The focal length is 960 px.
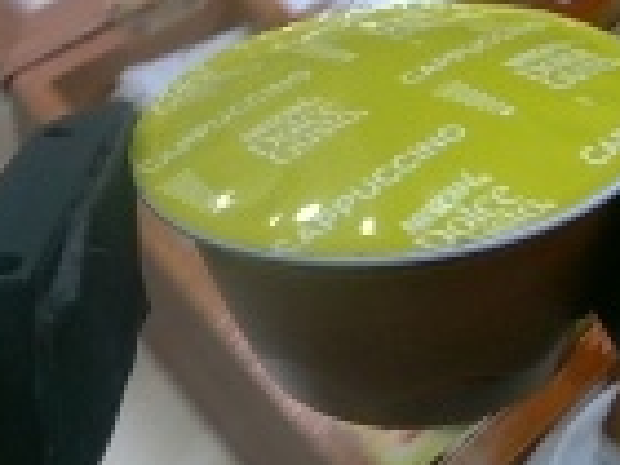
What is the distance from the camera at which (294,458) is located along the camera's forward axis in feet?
0.638

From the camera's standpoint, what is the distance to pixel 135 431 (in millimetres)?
231

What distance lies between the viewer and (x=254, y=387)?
0.190 m

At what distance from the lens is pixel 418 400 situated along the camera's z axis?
9.2 cm

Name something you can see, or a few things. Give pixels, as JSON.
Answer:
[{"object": "coffee capsule", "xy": [400, 183]}]

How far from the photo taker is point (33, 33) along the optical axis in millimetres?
229
